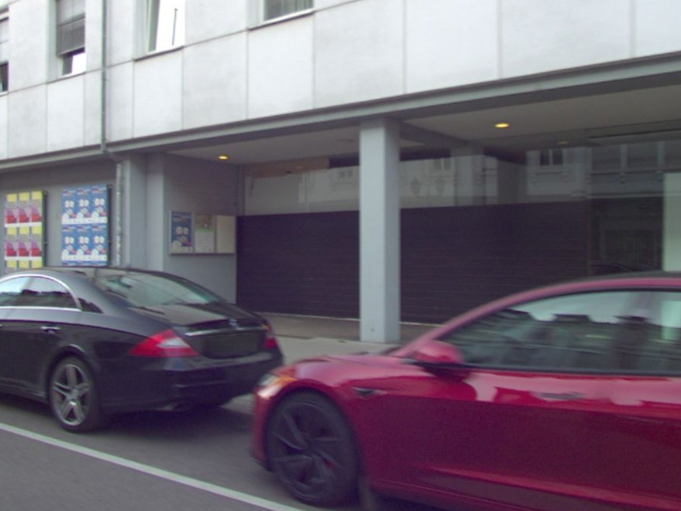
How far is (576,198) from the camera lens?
52.0ft

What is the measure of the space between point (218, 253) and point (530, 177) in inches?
270

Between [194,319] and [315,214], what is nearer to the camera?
[194,319]

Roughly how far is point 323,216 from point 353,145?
6.60 ft

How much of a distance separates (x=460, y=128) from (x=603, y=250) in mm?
3729

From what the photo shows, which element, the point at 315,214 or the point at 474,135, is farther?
the point at 315,214

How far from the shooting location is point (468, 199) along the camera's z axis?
14.6m

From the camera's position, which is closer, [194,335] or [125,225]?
[194,335]

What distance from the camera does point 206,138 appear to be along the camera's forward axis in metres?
14.0

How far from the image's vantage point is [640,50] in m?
9.45

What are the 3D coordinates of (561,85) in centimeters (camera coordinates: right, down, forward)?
(283, -214, 1017)

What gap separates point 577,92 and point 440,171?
446 centimetres

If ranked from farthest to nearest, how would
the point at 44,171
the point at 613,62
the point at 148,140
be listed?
1. the point at 44,171
2. the point at 148,140
3. the point at 613,62

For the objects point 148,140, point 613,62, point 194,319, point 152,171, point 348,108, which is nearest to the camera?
point 194,319

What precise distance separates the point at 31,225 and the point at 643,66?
1455cm

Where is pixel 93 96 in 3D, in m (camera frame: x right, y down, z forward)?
(-5.28, -3.29, 15.85)

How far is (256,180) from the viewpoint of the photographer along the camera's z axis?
17.5m

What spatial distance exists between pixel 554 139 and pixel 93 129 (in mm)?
9270

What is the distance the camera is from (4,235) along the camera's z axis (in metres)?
19.4

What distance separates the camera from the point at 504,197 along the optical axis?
50.4ft

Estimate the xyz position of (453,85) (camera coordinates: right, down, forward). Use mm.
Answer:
(1557, -2322, 10901)

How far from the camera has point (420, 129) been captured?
12908 millimetres

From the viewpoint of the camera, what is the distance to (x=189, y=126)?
46.1 feet
